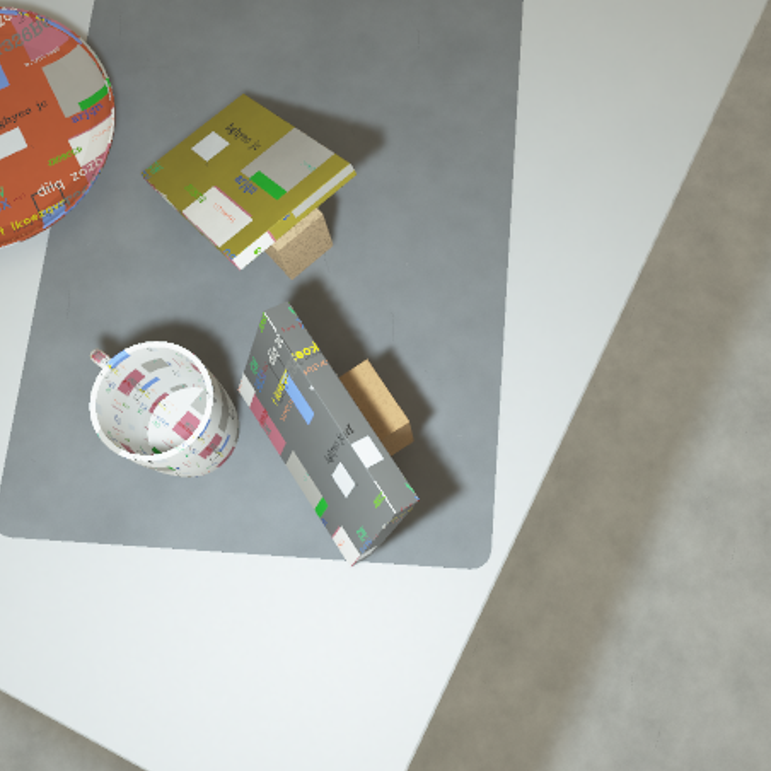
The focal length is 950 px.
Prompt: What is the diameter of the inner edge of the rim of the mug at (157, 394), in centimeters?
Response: 7.8

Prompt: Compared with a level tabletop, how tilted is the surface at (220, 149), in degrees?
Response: 31

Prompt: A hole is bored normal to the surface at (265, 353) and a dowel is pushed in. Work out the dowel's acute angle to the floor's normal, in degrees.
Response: 66

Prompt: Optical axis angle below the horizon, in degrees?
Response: 75

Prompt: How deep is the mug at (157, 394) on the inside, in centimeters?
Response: 10.2

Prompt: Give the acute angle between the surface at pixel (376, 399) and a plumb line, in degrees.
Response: 90

